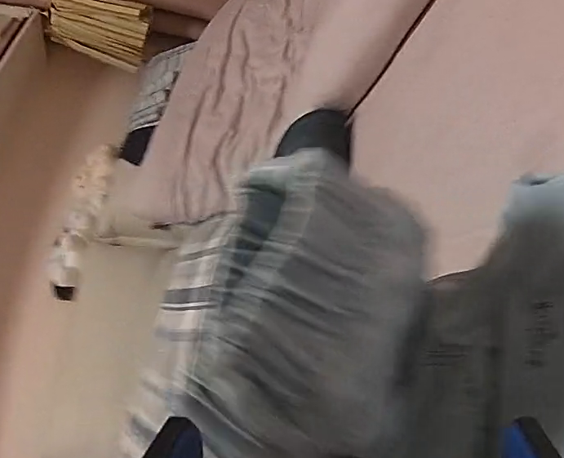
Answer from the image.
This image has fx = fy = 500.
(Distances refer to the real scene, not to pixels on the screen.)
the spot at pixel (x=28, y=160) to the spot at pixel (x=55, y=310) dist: 511 mm.
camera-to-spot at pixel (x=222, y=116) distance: 1055 mm.
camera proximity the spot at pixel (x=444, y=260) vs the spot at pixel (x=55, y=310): The spot at pixel (x=444, y=260).
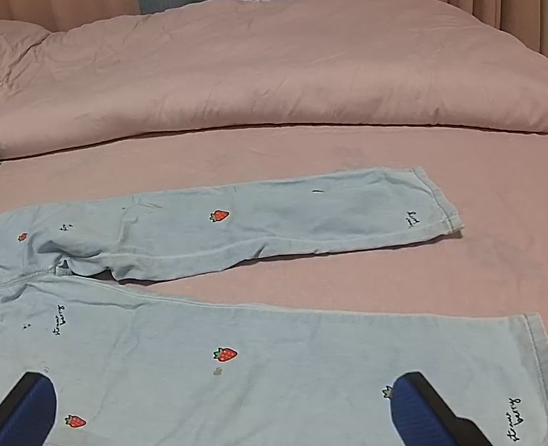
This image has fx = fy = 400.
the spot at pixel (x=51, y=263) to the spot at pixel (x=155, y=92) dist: 356 mm.
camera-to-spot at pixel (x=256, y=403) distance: 286 mm.
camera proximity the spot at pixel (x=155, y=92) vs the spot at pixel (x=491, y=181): The spot at pixel (x=491, y=181).
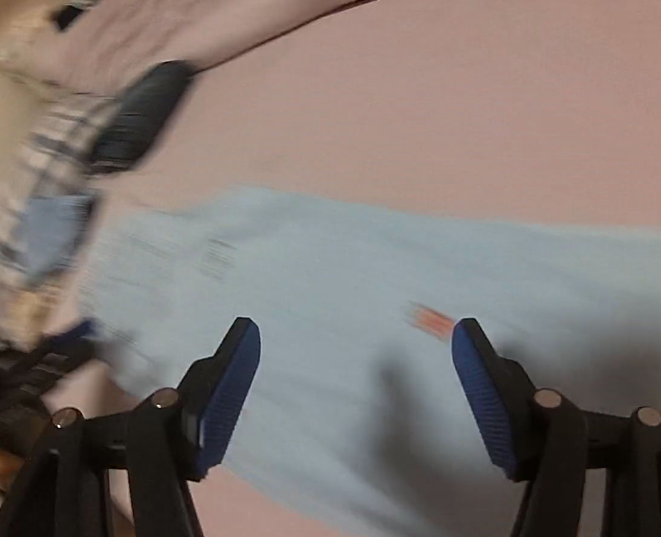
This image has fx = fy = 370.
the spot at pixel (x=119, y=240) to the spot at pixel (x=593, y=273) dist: 486 mm.
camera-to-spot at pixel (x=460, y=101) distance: 238 mm.
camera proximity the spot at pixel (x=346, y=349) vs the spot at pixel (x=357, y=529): The spot at pixel (x=357, y=529).
